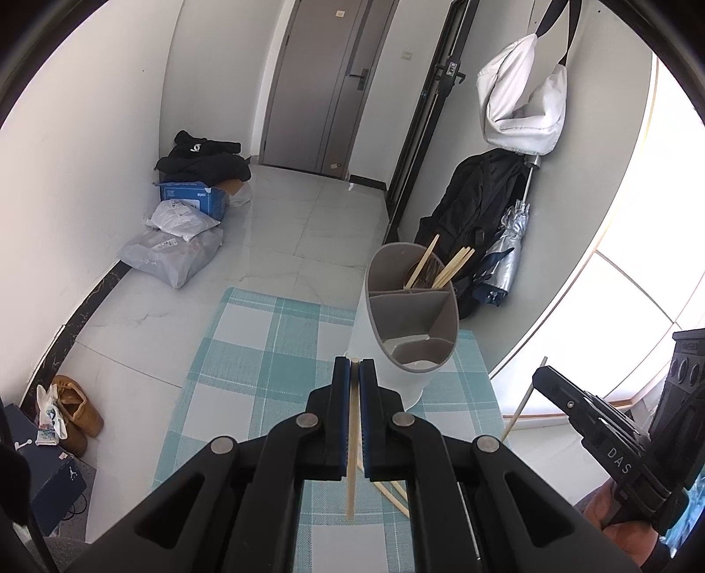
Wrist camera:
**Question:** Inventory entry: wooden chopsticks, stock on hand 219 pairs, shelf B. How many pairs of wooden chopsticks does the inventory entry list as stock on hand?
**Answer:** The entry lists 219 pairs of wooden chopsticks.

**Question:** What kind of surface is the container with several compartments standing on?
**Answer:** A teal and white checked cloth

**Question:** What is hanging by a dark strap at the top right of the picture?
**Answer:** A white bag

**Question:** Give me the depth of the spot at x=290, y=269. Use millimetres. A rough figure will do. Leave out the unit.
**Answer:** 1165

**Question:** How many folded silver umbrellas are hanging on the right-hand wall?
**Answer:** There is one folded silver umbrella.

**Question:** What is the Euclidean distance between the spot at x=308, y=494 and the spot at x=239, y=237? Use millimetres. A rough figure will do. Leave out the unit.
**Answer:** 1266

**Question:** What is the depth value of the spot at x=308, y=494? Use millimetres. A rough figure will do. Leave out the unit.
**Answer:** 219

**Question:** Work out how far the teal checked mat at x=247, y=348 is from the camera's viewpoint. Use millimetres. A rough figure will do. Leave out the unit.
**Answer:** 335

